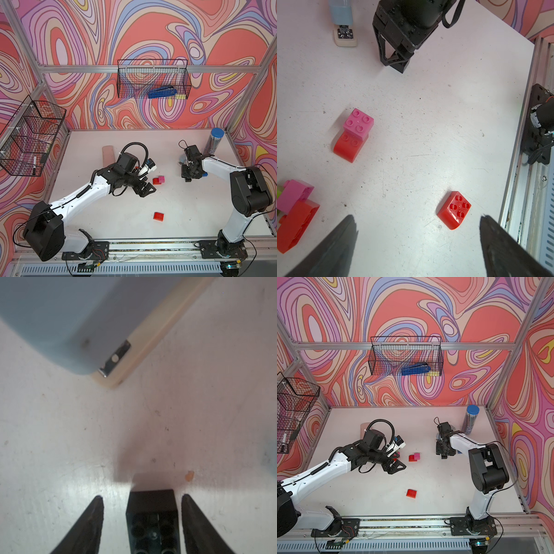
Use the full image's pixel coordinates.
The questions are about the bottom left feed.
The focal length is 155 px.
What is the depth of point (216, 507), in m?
0.114
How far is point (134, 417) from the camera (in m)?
0.106
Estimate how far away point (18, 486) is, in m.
0.119
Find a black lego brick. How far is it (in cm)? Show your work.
Position in the image: (152, 514)
Edges: (126, 524), (178, 521)
Apparent size = sqrt((178 - 126)^2 + (524 - 521)^2) = 52 px
Actual size ≈ 3.3 cm
Distance from the camera = focal length * actual size / apparent size = 155 * 3.3 / 52 = 9.8 cm
